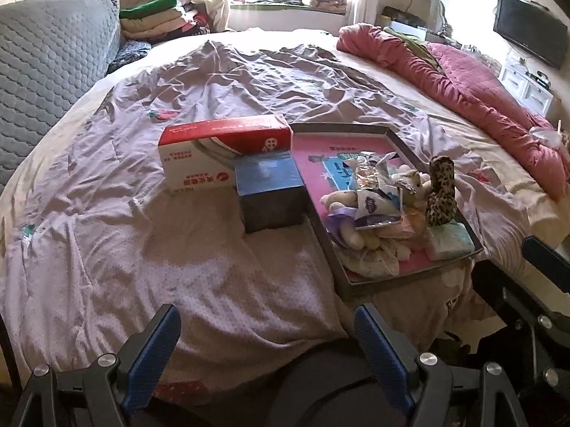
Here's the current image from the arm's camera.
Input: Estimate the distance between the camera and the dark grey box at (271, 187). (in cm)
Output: ~28.0 cm
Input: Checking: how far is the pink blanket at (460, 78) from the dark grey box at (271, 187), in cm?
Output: ~103.1 cm
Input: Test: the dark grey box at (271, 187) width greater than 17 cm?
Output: no
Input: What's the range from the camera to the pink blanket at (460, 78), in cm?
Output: ~65.8 cm
